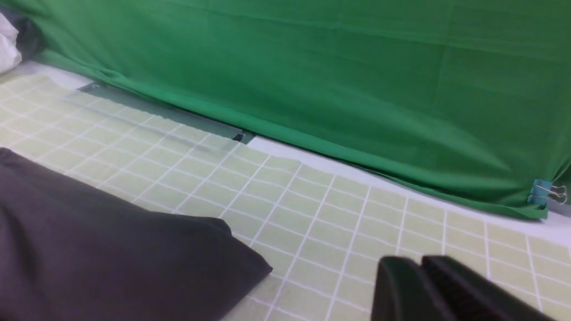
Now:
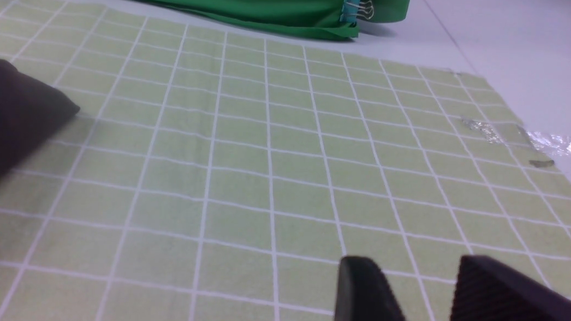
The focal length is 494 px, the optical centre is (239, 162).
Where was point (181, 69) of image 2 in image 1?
[361, 235]
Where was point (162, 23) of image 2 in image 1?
[347, 184]
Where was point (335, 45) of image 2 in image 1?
[520, 225]
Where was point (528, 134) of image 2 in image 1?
out of view
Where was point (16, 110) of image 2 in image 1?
[228, 271]
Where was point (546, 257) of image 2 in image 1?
out of view
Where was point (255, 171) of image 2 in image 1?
out of view
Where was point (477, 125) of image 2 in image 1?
out of view
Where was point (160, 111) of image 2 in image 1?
[338, 279]
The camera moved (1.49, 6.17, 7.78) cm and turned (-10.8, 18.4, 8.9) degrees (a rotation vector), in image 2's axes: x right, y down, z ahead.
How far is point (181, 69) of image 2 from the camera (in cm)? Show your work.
Same point in image 1: (361, 235)
Lens distortion: small
Corrected for the turn = (361, 235) rotated by (10.8, -18.4, -8.9) degrees = (202, 133)
Shift in y = 133 - 69 = 64 px
Pixels from centre = 133 - 162 = -29 px
Depth = (focal length × move down - pixels from centre × move ahead) / shift = (494 × 6.17 - (-29) × 7.78) / 64 = (3047.98 - (-225.62)) / 64 = 3273.6 / 64 = 51.1 cm
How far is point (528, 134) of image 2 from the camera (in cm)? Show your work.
Same point in image 1: out of view, so can't triangulate
Depth by eye ≈ 51.5 cm
